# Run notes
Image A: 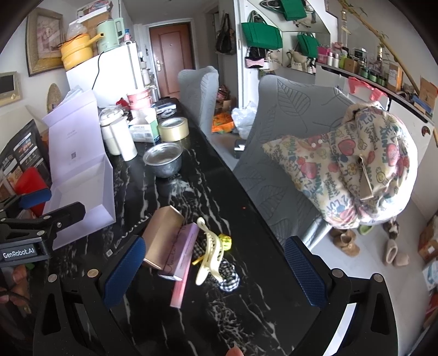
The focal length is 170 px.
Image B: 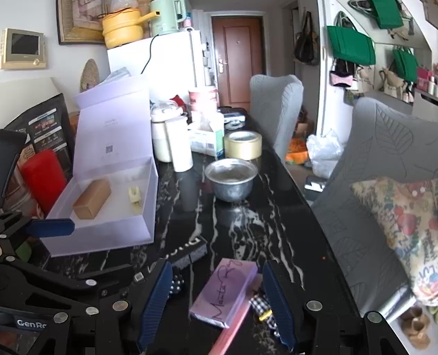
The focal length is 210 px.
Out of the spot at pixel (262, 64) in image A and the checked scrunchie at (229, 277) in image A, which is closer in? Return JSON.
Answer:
{"answer": "checked scrunchie at (229, 277) in image A"}
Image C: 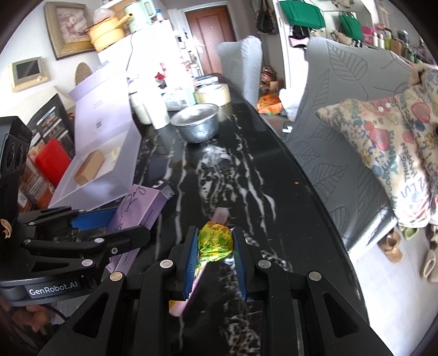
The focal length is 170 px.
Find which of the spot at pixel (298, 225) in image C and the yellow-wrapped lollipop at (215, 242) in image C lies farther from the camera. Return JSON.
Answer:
{"answer": "spot at pixel (298, 225) in image C"}
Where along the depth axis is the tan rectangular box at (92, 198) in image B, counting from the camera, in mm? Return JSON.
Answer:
{"answer_mm": 389}
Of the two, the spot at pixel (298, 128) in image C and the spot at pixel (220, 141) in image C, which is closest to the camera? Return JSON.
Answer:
{"answer": "spot at pixel (220, 141) in image C"}
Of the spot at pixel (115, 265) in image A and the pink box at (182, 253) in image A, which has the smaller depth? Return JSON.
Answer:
{"answer": "spot at pixel (115, 265) in image A"}
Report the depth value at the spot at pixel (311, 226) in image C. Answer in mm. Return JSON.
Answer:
{"answer_mm": 167}
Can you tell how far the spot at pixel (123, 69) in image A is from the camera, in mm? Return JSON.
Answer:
{"answer_mm": 750}
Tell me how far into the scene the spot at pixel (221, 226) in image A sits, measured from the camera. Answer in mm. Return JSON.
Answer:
{"answer_mm": 295}
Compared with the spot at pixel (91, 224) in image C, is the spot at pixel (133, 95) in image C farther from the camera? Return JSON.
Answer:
{"answer": true}
